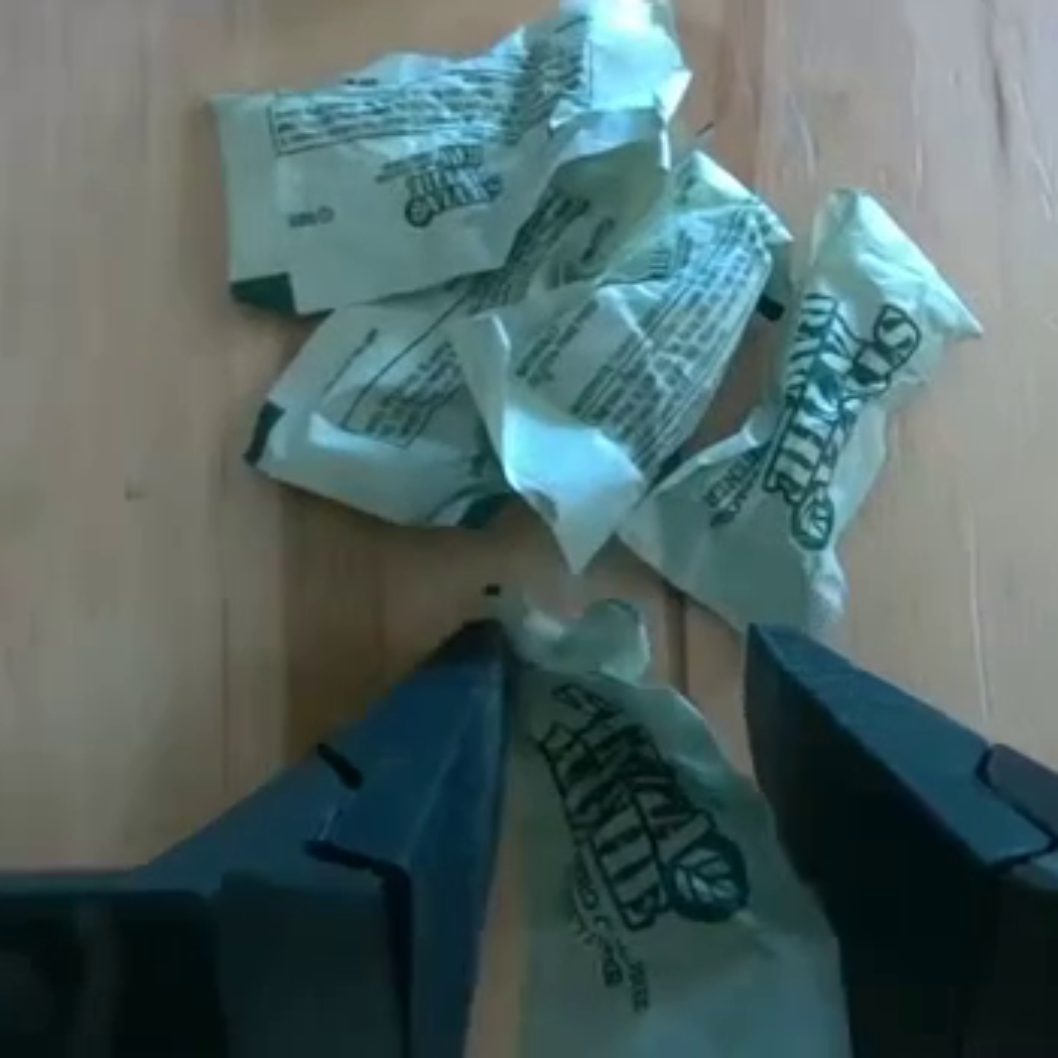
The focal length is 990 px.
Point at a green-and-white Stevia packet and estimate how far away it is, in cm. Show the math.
Pixel: (736, 527)
Opposite edges: (710, 605), (926, 259)
Apparent span = √((926 − 710)² + (605 − 259)²) = 408 px
Actual span ≈ 5.0 cm
Distance = focal length × actual span ÷ apparent span = 990 × 5.0 ÷ 408 = 12.1 cm
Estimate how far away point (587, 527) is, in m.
0.10
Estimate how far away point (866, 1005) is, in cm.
7.9
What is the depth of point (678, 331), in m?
0.10
